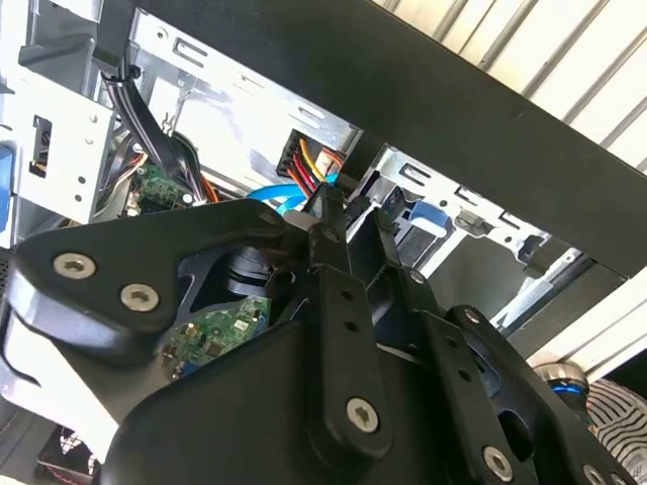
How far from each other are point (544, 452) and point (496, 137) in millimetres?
98

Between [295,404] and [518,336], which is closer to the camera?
[295,404]

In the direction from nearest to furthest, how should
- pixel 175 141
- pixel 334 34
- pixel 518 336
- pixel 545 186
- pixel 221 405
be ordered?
pixel 221 405 < pixel 334 34 < pixel 545 186 < pixel 518 336 < pixel 175 141

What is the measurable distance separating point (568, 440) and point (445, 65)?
109 millimetres

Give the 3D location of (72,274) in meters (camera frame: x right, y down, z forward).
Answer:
(-0.044, 0.006, 0.071)

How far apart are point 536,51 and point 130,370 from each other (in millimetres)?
319

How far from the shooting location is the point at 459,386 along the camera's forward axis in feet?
0.27

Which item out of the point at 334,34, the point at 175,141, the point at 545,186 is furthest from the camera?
the point at 175,141

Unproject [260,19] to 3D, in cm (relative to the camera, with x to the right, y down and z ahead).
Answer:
(-1.9, -6.9, 12.6)

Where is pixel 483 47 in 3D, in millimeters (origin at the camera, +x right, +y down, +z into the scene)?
(113, -134, 279)

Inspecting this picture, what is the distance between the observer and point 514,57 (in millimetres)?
281

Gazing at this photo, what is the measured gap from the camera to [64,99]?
0.504 feet

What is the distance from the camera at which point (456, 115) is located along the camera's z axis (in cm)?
13.6

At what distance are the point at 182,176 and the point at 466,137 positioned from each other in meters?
0.19

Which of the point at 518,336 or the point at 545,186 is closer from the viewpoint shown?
the point at 545,186

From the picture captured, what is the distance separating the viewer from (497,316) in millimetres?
193

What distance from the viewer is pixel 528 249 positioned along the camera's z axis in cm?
17.6

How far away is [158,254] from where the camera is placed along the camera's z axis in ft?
0.28

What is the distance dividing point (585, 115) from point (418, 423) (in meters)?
0.31

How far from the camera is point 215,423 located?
61 mm

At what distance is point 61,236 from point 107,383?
3.0 centimetres

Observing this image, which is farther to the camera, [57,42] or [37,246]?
[57,42]

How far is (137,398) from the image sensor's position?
6.8cm
